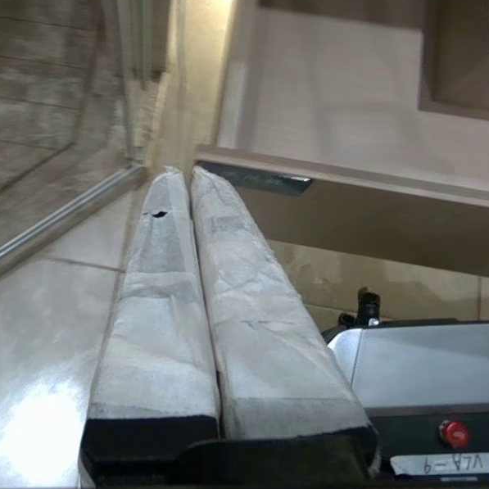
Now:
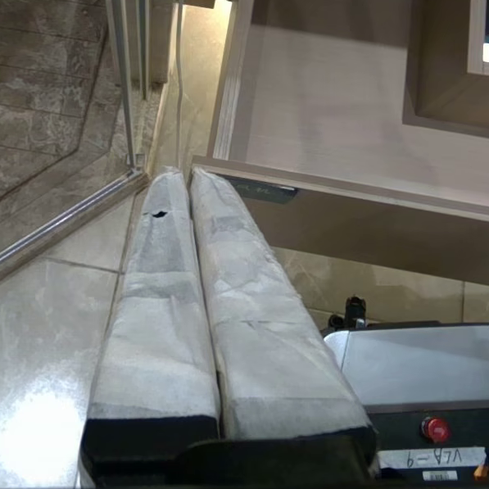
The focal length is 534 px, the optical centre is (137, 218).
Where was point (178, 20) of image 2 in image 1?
[179, 4]
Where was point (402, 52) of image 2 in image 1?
[417, 33]
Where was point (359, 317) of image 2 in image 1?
[373, 315]
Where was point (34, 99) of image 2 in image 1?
[29, 91]
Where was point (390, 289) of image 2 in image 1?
[404, 285]
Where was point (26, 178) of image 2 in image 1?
[22, 172]
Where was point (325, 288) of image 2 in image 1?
[335, 285]
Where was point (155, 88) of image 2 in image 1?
[154, 77]
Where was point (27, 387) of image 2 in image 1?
[25, 390]
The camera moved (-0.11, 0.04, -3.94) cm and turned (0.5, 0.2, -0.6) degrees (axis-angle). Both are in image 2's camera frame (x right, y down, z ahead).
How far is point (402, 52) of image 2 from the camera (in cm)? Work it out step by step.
Match in image 1: (417, 33)
Lens distortion: small
Without the rotation = (417, 33) rotated by (-0.5, -0.2, 0.6) degrees = (416, 41)
Parallax in x = 416 − 402 = 14 px
Pixels from centre = 416 − 137 = 279 px
Depth = (focal length × move right − pixels from centre × move ahead) ÷ parallax = (534 × (-0.11) − 279 × (-3.94)) ÷ 14 = (-58.74 − (-1099.26)) ÷ 14 = 1040.52 ÷ 14 = 74.3 cm
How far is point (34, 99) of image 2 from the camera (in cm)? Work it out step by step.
Match in image 1: (29, 91)
Lens distortion: small
Without the rotation = (29, 91) rotated by (-0.5, -0.2, 0.6) degrees = (29, 95)
Parallax in x = 29 − 34 = -5 px, too small to triangulate
Estimated depth ≈ 98.5 cm
